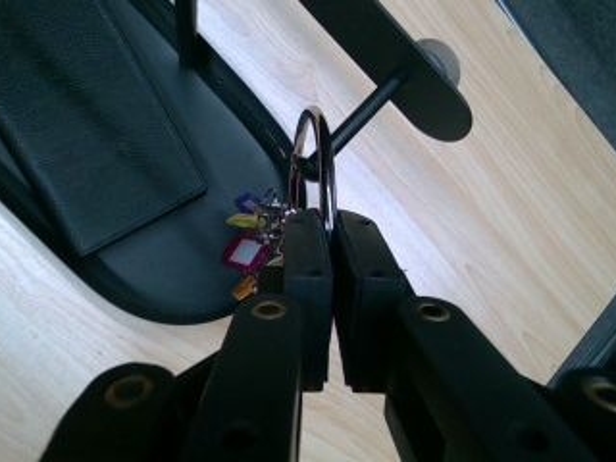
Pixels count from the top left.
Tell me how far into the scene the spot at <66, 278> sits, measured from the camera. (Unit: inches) 10.4 in.
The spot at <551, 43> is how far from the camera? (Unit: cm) 116.4 cm.
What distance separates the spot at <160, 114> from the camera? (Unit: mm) 265 mm.
